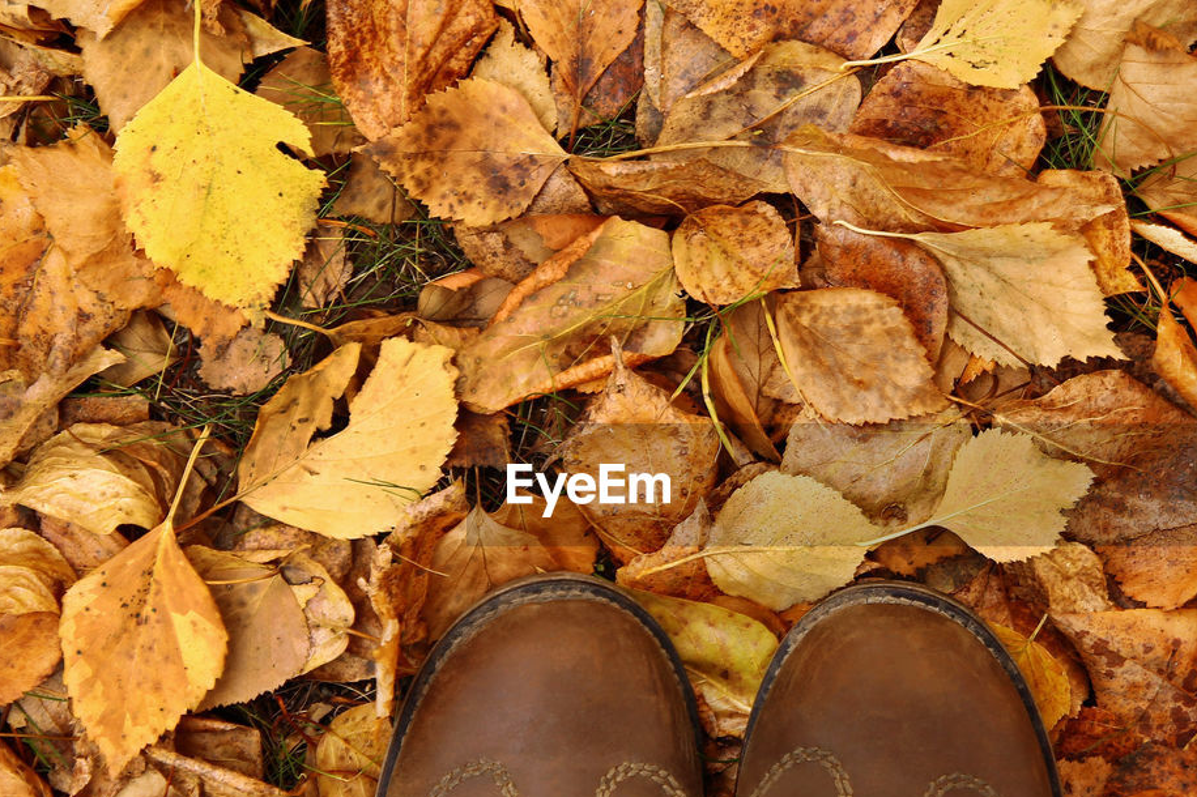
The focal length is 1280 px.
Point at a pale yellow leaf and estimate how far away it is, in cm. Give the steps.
Position in the image: (217, 187)
Edge pixels: (173, 80), (268, 303)
Apparent size = sqrt((268 - 173)**2 + (303 - 80)**2) = 242 px
Actual size ~ 7.7 cm
Distance from the camera = focal length * actual size / apparent size = 1280 * 7.7 / 242 = 40.7 cm
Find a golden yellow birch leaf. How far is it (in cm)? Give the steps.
Position in the image: (139, 646)
Edge pixels: (113, 768), (166, 521)
Apparent size = sqrt((166 - 113)**2 + (768 - 521)**2) = 253 px
Actual size ~ 8.2 cm
Distance from the camera = focal length * actual size / apparent size = 1280 * 8.2 / 253 = 41.5 cm
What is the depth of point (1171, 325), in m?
0.408
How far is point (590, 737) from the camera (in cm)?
42.1
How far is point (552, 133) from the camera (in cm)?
42.5
